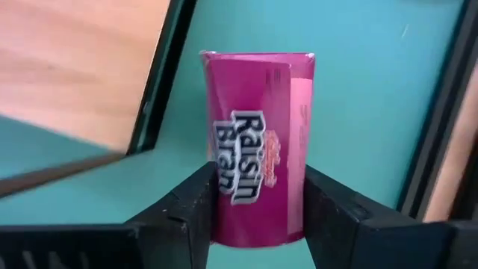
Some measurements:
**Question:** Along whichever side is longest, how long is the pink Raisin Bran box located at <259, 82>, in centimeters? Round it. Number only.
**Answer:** 6

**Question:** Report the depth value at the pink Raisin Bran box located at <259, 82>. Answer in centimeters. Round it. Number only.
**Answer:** 8

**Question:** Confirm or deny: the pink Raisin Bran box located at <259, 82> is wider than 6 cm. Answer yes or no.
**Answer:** No.

